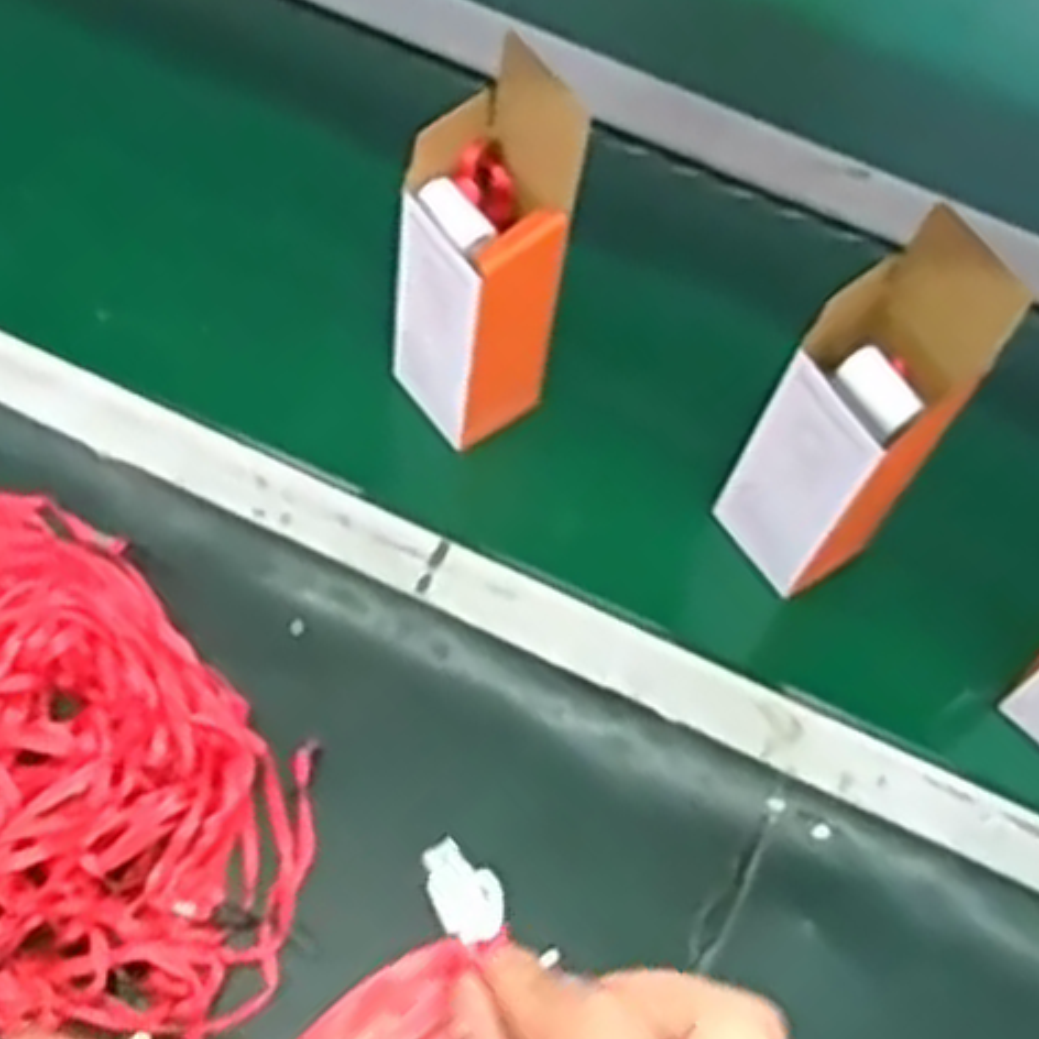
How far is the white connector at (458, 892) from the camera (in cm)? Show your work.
Endpoints: (443, 839), (488, 945)
Physical span ≈ 2.7 cm
Span in the image = √((488 − 443)² + (945 − 839)²) = 115 px
Focal length ≈ 1590 px
Distance = focal length × physical span ÷ span in the image = 1590 × 2.7 ÷ 115 = 37.3 cm
